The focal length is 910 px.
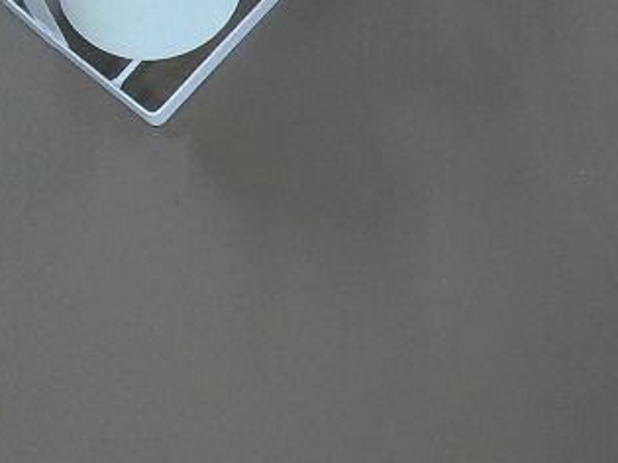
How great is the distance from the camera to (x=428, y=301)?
440 millimetres

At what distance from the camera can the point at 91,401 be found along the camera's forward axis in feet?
1.397

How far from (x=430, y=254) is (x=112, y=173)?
159mm

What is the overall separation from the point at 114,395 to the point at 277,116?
0.513 ft

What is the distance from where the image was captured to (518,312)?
1.443 feet

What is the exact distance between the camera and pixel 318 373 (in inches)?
16.96

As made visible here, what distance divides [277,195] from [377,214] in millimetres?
50

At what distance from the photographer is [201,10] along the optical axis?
0.366 m

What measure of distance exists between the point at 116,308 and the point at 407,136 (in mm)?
165

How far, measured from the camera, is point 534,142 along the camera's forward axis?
462mm

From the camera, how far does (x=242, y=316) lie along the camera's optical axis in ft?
1.434

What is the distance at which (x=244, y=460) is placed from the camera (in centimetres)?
42.0

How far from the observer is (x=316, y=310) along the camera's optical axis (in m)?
0.438

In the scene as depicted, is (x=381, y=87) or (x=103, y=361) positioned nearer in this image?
(x=103, y=361)

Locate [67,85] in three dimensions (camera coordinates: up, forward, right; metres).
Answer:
(0.071, 0.464, -0.118)

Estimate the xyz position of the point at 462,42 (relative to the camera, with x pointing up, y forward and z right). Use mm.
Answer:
(98, 475, 79)

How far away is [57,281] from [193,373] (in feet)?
0.254

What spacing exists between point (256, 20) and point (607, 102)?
0.608ft

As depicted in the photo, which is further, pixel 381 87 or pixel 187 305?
pixel 381 87

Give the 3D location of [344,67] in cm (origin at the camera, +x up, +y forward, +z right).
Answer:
(8.3, 47.0, 1.8)

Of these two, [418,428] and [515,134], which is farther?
[515,134]
